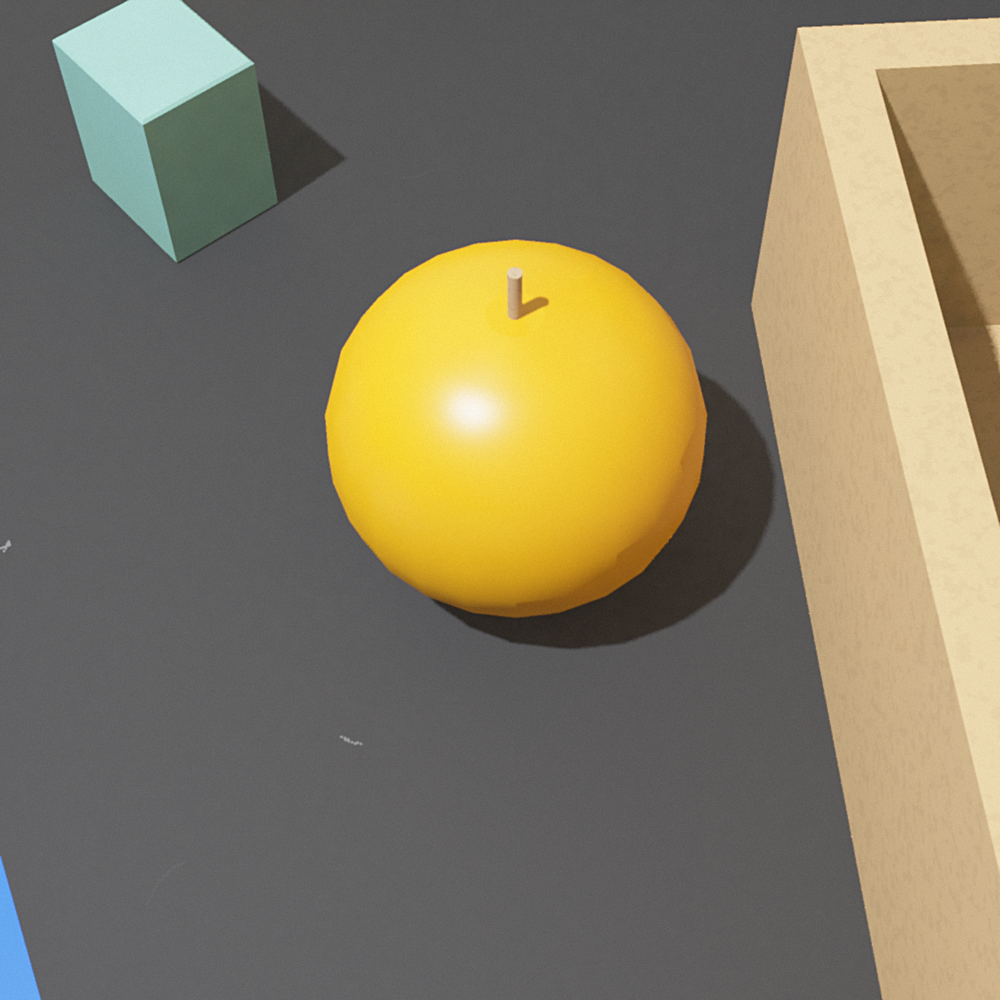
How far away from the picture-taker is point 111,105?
1.140 ft

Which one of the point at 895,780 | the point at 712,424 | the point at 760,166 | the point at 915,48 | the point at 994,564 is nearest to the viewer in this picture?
the point at 994,564

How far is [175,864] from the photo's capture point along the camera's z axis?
0.961 ft

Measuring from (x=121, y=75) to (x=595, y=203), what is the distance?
10.8 cm

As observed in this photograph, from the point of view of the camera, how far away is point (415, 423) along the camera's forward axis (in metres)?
0.277

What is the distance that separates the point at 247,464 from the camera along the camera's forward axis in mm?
342

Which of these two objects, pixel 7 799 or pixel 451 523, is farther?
pixel 7 799

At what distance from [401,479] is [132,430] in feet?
0.296

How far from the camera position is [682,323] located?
0.362 meters

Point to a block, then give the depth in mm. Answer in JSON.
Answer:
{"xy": [169, 121], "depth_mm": 343}

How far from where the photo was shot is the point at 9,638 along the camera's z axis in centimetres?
31.9

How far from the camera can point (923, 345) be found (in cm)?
26.0

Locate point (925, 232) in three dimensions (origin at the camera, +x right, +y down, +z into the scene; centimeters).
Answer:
(8.4, -5.3, 33.1)

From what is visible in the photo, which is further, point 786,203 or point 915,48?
point 786,203

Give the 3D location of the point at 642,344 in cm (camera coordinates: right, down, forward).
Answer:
(2.4, -2.6, 28.4)

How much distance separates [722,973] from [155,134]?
19.7 centimetres

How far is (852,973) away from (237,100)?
211 millimetres

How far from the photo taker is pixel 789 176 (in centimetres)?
31.7
